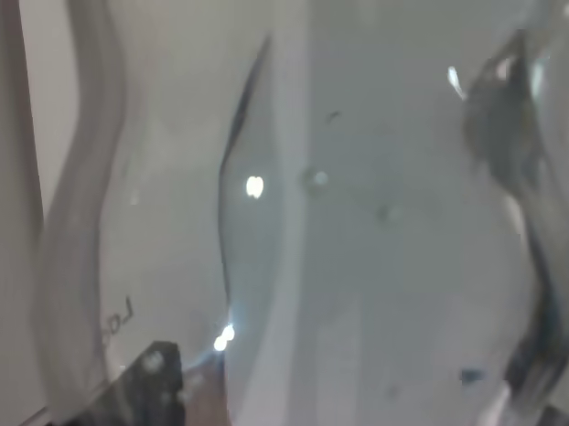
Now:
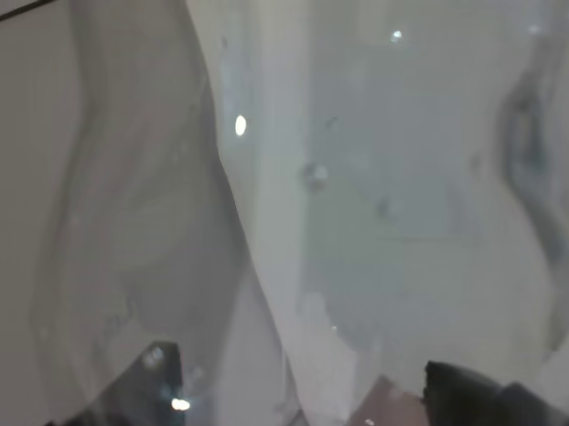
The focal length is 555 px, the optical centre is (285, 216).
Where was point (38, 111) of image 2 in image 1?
out of view
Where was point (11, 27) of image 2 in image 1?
out of view
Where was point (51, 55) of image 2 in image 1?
out of view
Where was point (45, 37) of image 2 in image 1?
out of view
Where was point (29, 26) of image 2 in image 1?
out of view
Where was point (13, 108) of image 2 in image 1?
out of view
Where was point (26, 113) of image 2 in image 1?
out of view
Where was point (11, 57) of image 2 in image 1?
out of view
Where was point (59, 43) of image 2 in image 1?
out of view
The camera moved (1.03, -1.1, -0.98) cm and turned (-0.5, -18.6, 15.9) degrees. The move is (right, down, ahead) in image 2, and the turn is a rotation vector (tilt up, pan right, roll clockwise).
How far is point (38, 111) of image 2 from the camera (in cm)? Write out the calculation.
Same point in image 1: out of view, so can't triangulate
Estimated depth ≈ 36.2 cm
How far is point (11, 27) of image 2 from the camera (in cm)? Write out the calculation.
Same point in image 1: out of view, so can't triangulate
Estimated depth ≈ 34.3 cm
